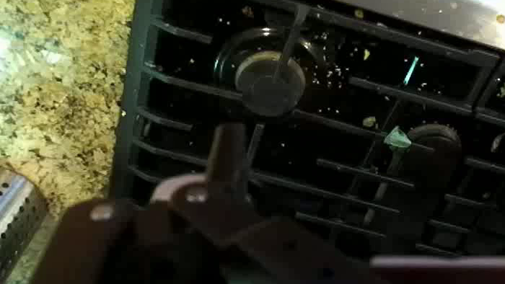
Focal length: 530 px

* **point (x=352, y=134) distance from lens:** 618 mm.
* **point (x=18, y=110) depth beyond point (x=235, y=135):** 517 mm.
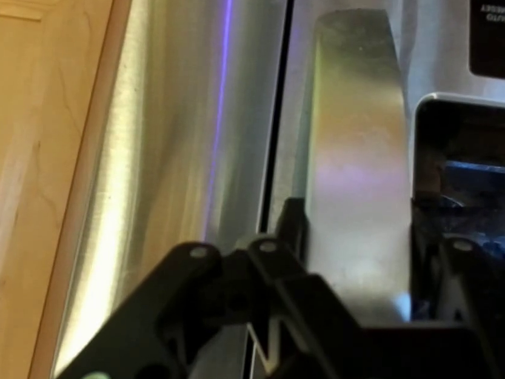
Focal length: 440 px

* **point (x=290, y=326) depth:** 90 mm.
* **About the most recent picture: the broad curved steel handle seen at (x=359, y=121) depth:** 169 mm.
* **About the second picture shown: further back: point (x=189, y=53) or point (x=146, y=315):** Point (x=189, y=53).
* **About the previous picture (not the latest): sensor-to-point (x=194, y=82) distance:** 601 mm.
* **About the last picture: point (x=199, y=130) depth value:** 200 mm.
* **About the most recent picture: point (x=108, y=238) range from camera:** 188 mm.
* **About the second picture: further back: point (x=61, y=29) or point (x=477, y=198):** Point (x=61, y=29).
